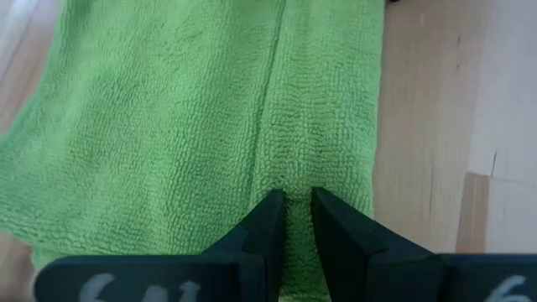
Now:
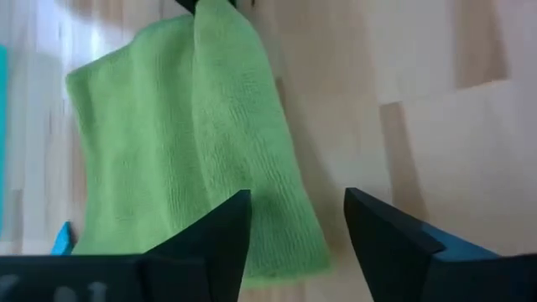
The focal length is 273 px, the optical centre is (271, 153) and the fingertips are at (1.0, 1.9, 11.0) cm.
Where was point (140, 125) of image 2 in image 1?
[161, 53]
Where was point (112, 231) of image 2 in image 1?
[52, 165]
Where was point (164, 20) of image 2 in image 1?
out of view
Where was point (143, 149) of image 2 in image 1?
[153, 86]
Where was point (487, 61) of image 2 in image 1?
out of view
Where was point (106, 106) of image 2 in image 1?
[115, 3]
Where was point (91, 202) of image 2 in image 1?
[32, 112]
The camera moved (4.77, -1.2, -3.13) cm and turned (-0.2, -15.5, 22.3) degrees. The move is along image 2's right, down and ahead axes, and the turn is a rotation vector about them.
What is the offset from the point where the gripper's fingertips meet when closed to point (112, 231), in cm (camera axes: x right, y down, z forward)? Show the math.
Match in image 1: (52, 165)
Lens distortion: small
With the camera's turn undone = (52, 165) rotated by (0.2, 15.5, -22.3) degrees = (169, 220)
Parallax in x = 169 - 112 = 57 px
Pixels from centre = 169 - 271 = -102 px
Depth = (focal length * move right - pixels from centre * move ahead) / parallax = (273 * 4.77 - (-102) * (-3.13)) / 57 = (1302.21 - 319.26) / 57 = 982.95 / 57 = 17.2 cm
Right of the camera = (x - centre x) * depth / focal length = (112 - 271) * 17.2 / 273 = -10.0 cm
Down from the camera = (y - centre y) * depth / focal length = (231 - 153) * 17.2 / 273 = 4.9 cm
From the fingertips = (right, down, depth) - fingertips = (-10.0, 4.9, 17.2) - (1.0, 1.9, 11.0) = (-11.0, 3.0, 6.2) cm
Between the fingers? no
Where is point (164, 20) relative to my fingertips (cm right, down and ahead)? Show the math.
Match in image 1: out of view, so can't triangulate
Depth by eye: about 17.1 cm
Right of the camera = (x - centre x) * depth / focal length = (164 - 271) * 17.1 / 273 = -6.7 cm
Down from the camera = (y - centre y) * depth / focal length = (20 - 153) * 17.1 / 273 = -8.3 cm
From the fingertips = (right, down, depth) - fingertips = (-6.7, -8.3, 17.1) - (1.0, 1.9, 11.0) = (-7.7, -10.2, 6.1) cm
Between the fingers? no
